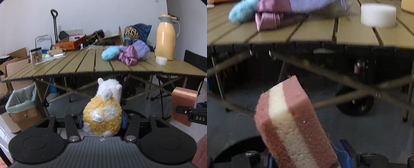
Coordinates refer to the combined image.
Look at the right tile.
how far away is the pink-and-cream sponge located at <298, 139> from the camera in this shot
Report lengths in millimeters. That's 102mm.
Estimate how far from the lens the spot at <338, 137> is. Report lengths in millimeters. 836mm from the camera.
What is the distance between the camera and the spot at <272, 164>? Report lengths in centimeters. It's roughly 9.7cm from the lens.
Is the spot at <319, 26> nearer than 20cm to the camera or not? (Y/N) N
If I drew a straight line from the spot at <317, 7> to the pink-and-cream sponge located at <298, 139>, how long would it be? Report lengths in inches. Around 12.5in, point to point.
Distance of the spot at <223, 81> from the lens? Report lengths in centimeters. It's roughly 98.7cm from the lens.
